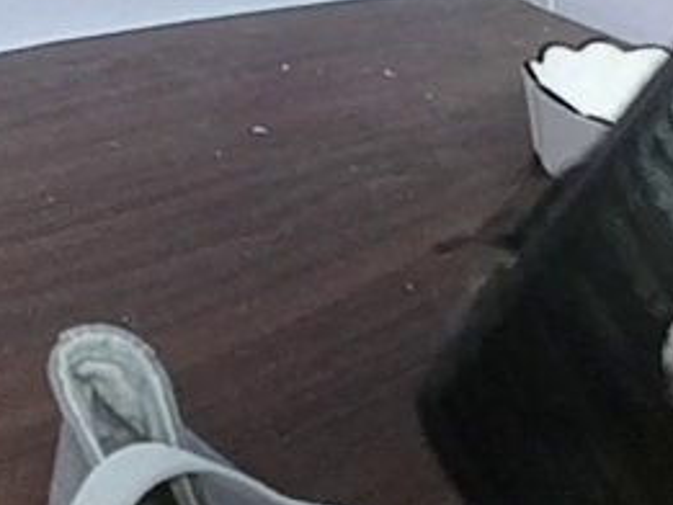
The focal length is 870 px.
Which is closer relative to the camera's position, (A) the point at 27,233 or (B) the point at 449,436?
(B) the point at 449,436

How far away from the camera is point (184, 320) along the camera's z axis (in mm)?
279

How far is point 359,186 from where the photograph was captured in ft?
1.210

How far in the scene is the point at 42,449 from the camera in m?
0.225

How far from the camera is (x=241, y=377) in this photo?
0.851 ft

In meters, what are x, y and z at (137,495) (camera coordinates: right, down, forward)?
(-0.031, 0.037, 0.129)

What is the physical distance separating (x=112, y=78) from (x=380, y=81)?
0.148 metres

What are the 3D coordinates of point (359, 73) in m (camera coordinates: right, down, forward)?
(0.012, -0.101, 0.485)

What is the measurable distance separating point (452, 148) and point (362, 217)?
85mm

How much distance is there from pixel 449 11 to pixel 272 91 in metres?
0.224

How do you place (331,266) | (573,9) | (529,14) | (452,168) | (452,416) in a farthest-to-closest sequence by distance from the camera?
(573,9)
(529,14)
(452,168)
(331,266)
(452,416)

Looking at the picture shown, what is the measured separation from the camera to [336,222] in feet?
1.120

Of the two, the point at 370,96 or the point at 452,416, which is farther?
the point at 370,96

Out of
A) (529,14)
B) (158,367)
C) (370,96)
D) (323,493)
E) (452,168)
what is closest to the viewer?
(158,367)

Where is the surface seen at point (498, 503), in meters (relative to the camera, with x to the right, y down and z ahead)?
(0.010, 0.016, 0.052)

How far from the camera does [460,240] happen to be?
33.6 cm

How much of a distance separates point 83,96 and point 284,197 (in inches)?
5.42

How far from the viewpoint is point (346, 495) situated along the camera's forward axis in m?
0.221

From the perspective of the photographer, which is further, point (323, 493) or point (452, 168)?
point (452, 168)

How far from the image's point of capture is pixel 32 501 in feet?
0.687

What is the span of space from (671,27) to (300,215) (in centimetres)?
44.6

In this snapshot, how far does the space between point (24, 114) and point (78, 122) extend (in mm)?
30

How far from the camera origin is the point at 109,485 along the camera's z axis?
5.09 inches
